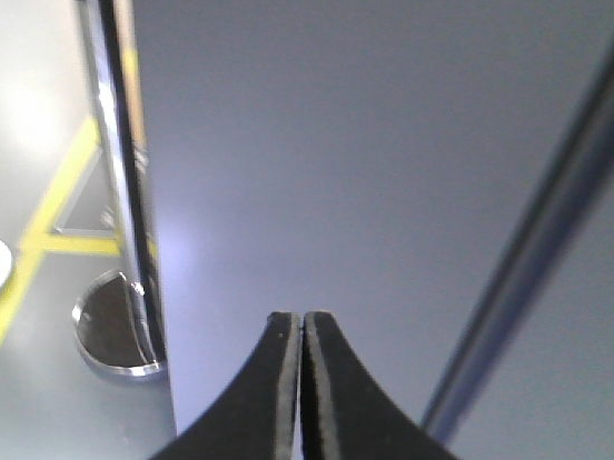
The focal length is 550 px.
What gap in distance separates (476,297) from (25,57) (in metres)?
2.186

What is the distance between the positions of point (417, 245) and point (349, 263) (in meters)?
0.073

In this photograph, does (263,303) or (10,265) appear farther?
(10,265)

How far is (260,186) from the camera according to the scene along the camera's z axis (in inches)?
19.91

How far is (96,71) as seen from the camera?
0.836 metres

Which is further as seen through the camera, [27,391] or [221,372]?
[27,391]

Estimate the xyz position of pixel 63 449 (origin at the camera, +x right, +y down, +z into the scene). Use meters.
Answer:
(-0.467, 0.423, 1.074)

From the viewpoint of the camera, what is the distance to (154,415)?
113.2 centimetres

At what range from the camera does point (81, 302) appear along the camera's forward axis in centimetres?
127.7

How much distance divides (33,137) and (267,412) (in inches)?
77.41

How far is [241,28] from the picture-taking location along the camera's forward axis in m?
0.401

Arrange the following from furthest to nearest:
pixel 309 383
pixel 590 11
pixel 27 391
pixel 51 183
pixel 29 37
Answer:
pixel 29 37, pixel 51 183, pixel 27 391, pixel 590 11, pixel 309 383

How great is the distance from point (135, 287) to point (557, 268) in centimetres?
86.3

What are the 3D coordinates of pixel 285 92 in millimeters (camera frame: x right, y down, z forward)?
(-18, -111, 438)

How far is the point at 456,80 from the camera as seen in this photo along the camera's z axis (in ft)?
1.416

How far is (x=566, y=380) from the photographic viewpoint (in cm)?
71.5

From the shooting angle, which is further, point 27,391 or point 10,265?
point 10,265

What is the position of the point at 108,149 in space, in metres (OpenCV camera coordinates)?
(-0.337, -0.137, 0.928)

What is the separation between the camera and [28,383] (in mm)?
1168

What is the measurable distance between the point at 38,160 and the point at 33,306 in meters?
0.595

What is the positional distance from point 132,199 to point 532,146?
751 mm

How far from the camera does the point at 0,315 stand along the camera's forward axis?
1287mm

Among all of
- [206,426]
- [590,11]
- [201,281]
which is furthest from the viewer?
[201,281]
